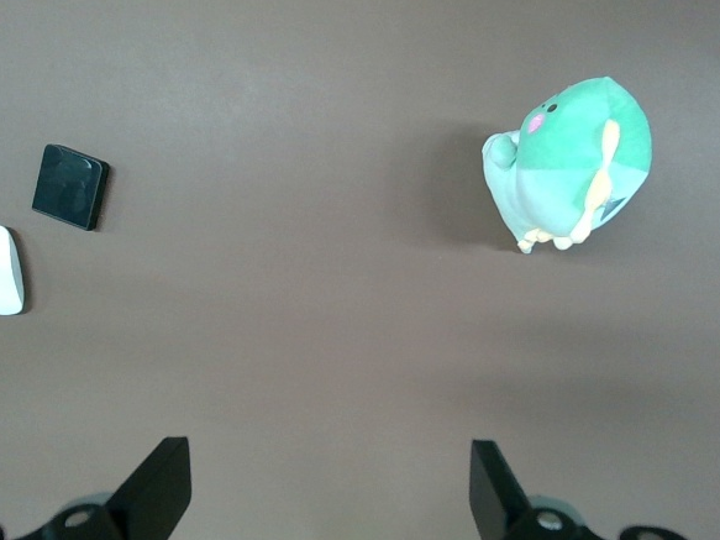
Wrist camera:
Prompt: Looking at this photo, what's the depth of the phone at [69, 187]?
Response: around 22.3 inches

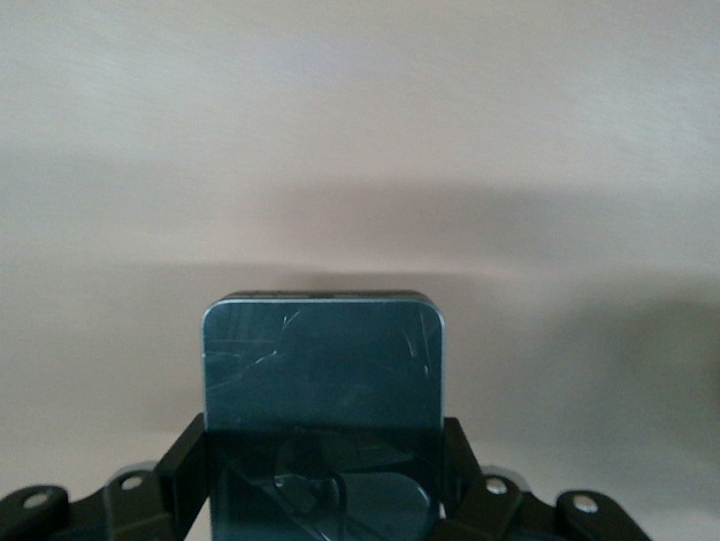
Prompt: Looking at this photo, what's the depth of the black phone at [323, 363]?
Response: around 5.4 inches

